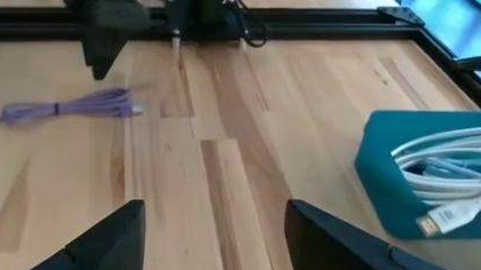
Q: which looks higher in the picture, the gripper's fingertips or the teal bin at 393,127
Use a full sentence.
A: The teal bin at 393,127 is higher in the picture.
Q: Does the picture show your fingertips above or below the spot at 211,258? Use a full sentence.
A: The fingertips appear above the spot at 211,258 in the picture.
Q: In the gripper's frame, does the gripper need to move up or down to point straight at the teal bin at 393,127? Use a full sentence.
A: To aim directly at the teal bin at 393,127, the end effector must shift, in its own frame, down.
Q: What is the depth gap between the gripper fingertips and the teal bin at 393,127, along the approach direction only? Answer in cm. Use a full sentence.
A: The gripper's remaining advance to be level with the teal bin at 393,127 is 26.6 centimeters.
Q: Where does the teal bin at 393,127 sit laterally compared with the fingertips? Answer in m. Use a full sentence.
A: For the fingers to line up with the teal bin at 393,127, the hand should shift 0.200 meters right.
